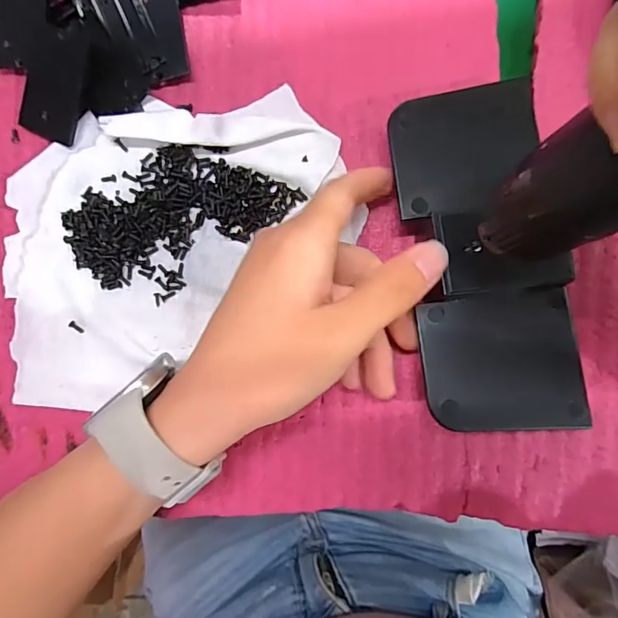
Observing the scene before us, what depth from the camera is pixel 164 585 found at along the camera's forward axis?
1.525 ft

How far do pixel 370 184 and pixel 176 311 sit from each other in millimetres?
118

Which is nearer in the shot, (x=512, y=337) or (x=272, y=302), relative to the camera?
(x=272, y=302)

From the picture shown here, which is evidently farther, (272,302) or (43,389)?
(43,389)

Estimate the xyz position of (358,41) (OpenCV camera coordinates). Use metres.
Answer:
(0.026, -0.144, 0.260)

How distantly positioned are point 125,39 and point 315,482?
252mm

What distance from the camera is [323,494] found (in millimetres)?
239

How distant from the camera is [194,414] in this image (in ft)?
0.597

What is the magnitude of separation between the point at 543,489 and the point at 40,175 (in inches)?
12.04

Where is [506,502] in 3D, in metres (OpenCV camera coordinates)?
(0.095, 0.094, 0.234)

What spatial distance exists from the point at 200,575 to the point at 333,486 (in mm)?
289

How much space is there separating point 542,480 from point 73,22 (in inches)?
13.05

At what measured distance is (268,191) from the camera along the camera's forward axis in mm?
251

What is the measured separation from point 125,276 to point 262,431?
0.110 metres

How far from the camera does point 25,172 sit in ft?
0.841

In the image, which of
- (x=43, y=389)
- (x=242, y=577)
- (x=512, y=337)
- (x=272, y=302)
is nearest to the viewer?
(x=272, y=302)

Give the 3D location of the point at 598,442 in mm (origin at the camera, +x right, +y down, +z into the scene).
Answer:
(138, 64, 234)

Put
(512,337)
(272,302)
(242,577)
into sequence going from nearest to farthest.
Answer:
(272,302)
(512,337)
(242,577)

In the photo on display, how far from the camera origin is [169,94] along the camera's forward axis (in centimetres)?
26.1

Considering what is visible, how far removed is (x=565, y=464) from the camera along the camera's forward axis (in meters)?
0.234

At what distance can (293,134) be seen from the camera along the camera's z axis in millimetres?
253

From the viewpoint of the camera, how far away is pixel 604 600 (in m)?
0.675

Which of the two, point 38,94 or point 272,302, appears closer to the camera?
point 272,302
